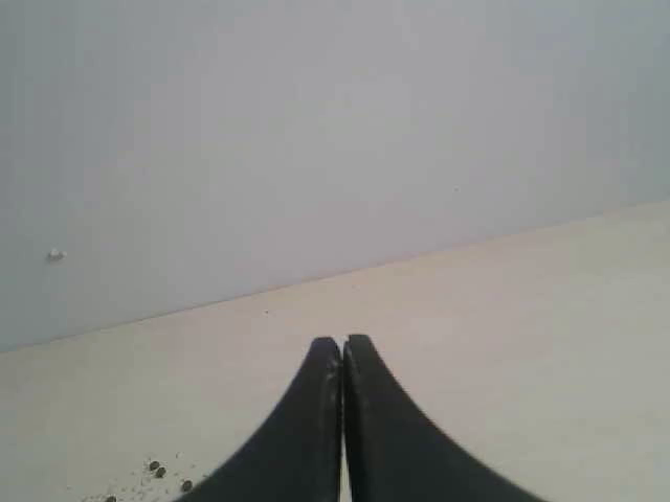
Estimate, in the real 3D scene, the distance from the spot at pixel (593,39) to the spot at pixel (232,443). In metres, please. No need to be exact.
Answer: Around 0.56 metres, point to point.
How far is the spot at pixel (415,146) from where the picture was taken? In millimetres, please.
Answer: The camera is 634 millimetres from the spot at pixel (415,146).
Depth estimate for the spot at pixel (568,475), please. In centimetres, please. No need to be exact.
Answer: Roughly 34 centimetres from the viewpoint.
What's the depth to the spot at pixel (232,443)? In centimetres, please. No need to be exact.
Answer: Approximately 44 centimetres.
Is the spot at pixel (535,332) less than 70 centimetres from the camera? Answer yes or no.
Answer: Yes.
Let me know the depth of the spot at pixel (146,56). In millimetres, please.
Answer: I'd estimate 602 millimetres.
